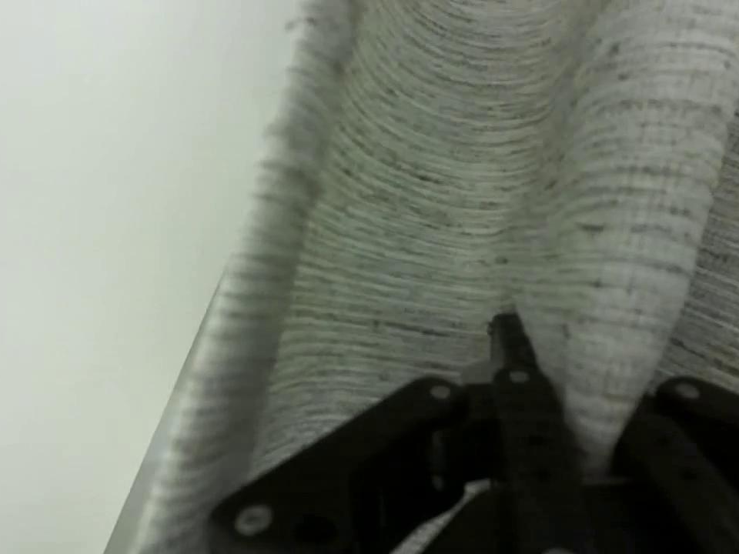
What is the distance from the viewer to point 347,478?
9.4 centimetres

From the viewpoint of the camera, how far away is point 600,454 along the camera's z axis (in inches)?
3.88

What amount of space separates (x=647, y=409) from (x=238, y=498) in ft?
0.248

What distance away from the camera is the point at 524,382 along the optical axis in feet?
0.390

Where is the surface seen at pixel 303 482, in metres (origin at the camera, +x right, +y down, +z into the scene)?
(-0.011, 0.034, 0.094)

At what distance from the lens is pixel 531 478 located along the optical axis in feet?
0.278

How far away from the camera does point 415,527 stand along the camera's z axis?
0.112 metres

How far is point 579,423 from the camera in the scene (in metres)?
0.111

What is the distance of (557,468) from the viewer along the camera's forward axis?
0.087 meters

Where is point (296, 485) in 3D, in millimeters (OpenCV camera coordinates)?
(-12, 34, 94)

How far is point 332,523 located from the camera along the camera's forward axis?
87 millimetres

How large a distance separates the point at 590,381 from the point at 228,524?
7.1cm

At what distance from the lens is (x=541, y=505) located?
7.7 cm

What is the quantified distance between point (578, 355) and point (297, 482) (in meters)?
0.060

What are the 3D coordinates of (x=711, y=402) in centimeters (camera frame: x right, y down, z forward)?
(6.9, 2.5, 10.9)
